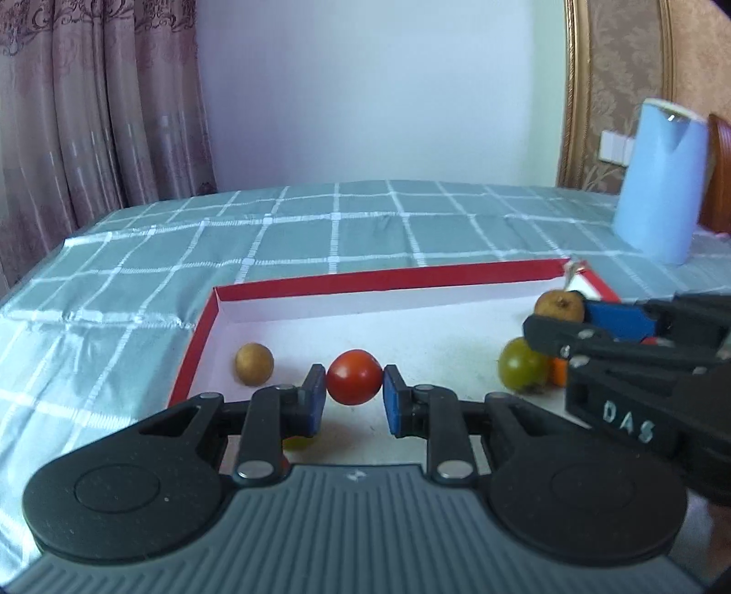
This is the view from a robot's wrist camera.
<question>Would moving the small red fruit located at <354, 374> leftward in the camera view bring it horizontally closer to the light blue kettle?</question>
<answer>no</answer>
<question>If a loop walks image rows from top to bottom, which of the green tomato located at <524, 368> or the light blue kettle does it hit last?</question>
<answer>the green tomato</answer>
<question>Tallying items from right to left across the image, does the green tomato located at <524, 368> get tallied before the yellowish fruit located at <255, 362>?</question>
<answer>yes</answer>
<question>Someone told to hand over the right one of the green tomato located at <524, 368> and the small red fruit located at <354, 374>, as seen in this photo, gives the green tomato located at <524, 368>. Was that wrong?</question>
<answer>no</answer>
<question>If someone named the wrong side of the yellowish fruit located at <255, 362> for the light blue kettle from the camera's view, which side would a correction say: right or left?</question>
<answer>right</answer>
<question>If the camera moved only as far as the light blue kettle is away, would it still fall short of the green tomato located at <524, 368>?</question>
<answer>no</answer>
